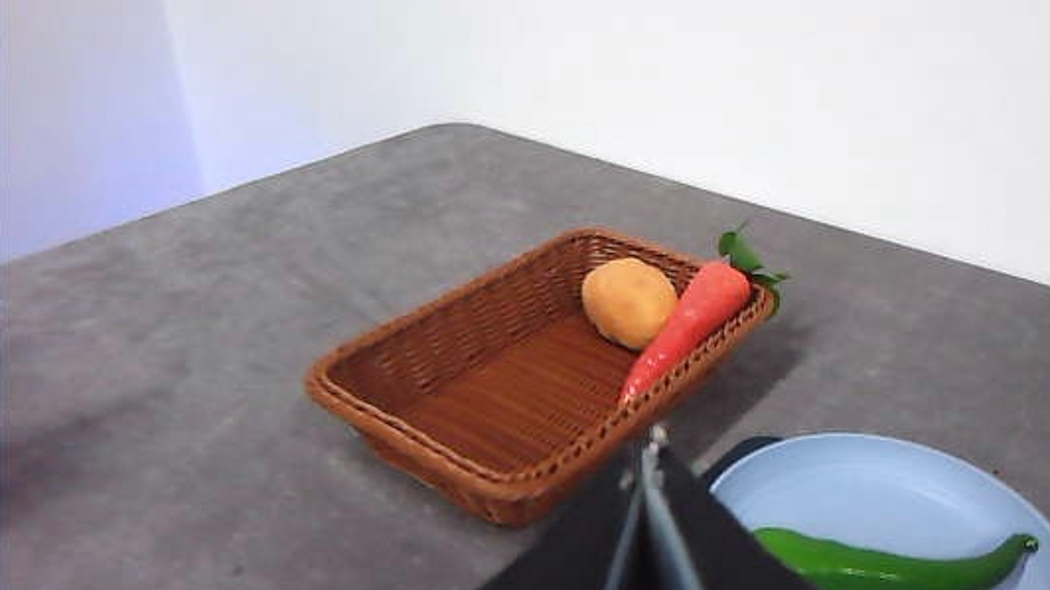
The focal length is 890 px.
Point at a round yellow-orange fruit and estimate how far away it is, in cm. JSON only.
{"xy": [628, 302], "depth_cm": 62.9}
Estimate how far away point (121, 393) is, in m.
0.626
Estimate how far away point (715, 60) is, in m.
0.880
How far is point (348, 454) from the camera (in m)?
0.571
